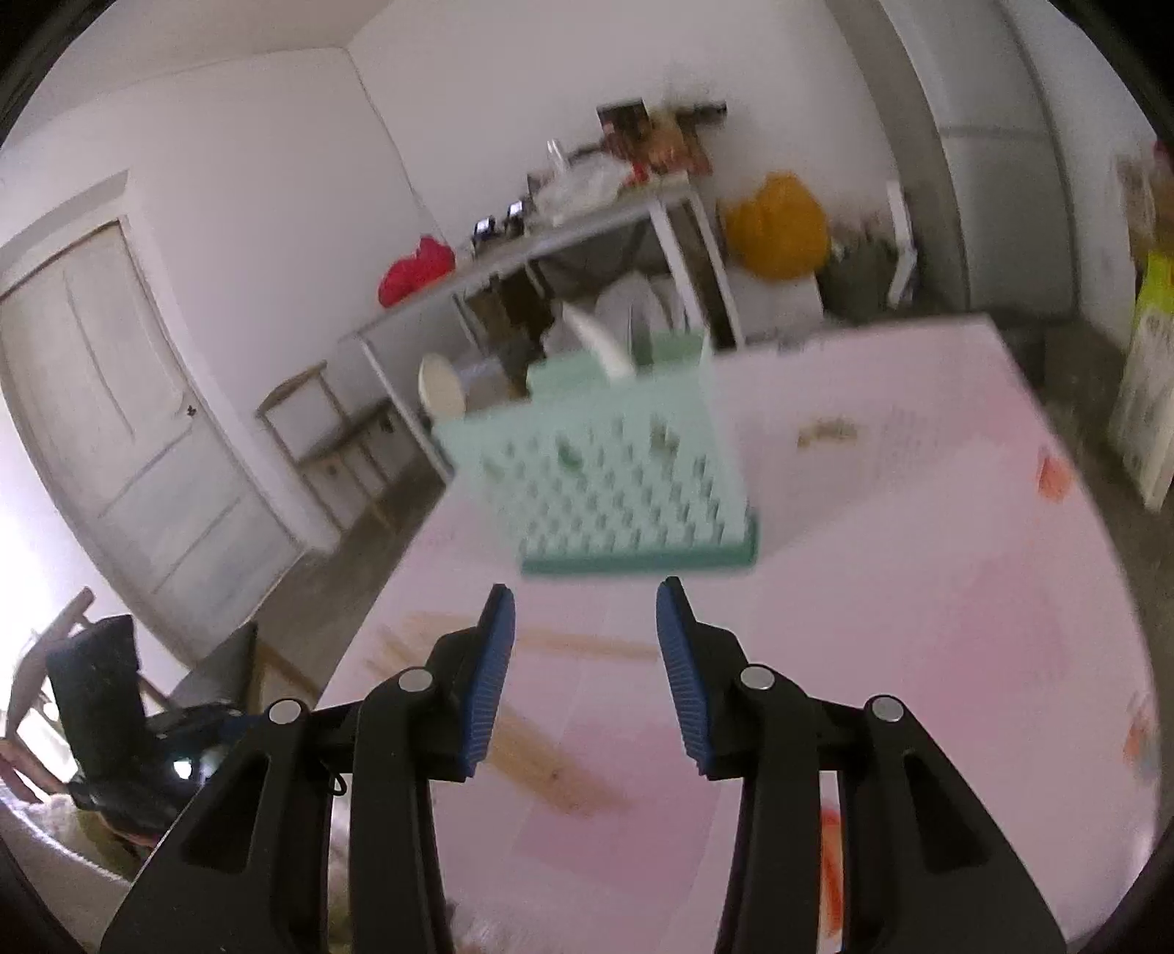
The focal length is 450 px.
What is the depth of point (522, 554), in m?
0.34
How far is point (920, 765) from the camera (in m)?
0.05
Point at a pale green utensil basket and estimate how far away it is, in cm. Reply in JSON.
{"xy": [596, 478], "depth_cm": 26.6}
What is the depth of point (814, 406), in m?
0.38
